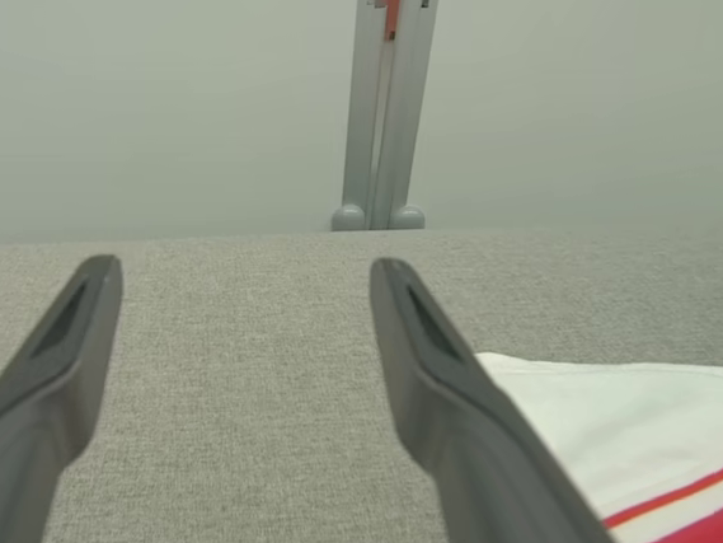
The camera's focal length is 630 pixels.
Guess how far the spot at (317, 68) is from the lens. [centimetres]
approx. 65.8 cm
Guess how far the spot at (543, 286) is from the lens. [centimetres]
approx. 38.7 cm
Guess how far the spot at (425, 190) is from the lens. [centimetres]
approx. 76.0 cm
